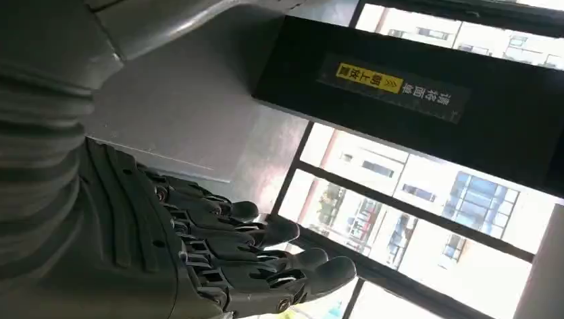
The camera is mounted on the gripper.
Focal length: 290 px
Input: Camera distance of the spot at (555, 231) (inches)?
Output: 66.8
Input: How big is the depth gap between the spot at (321, 231) and the spot at (146, 119) (inches)?
Output: 88.8
Input: Of the spot at (555, 179) and the spot at (496, 194), which is a longer way from the camera?
Output: spot at (496, 194)
Input: Give me the depth of the spot at (183, 121). Measure in inches.
Output: 13.5
Input: how far away is the spot at (526, 178) from the camera in this shot
Measure in inches.
Output: 12.4
Input: If you measured straight from the spot at (526, 178) to the spot at (183, 121) with a ruler, what would you get (inches)?
Output: 15.4
